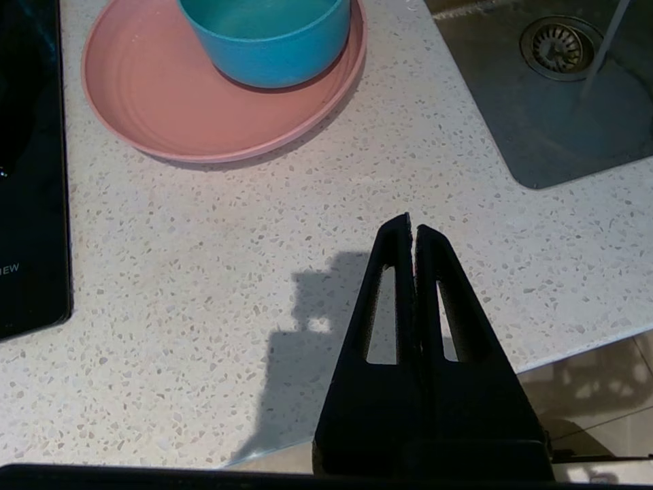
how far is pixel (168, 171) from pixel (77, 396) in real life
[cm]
About 14.7 cm apart.

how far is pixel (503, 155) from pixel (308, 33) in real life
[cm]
About 14.7 cm apart.

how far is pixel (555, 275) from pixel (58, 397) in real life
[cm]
About 29.5 cm apart.

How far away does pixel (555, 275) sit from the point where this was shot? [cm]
It's roughly 25.2 cm from the lens.

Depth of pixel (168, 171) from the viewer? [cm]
I'd estimate 31.3 cm.

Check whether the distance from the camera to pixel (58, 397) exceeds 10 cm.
yes

